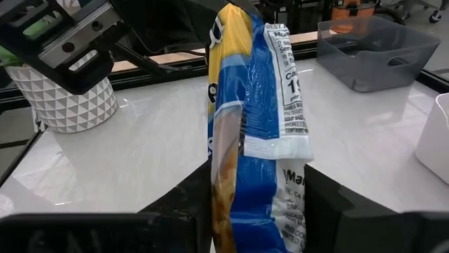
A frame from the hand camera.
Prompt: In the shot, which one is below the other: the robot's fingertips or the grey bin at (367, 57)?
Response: The robot's fingertips.

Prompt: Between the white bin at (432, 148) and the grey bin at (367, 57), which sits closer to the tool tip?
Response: The white bin.

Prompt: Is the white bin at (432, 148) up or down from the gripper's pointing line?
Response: Down.

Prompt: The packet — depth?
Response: Approximately 7.4 cm.

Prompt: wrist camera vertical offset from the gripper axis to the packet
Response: Up 2.4 cm.

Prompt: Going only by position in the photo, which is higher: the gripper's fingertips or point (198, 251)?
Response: The gripper's fingertips.

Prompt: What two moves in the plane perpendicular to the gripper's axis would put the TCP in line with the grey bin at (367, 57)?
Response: Right 22.5 cm, up 3.4 cm.

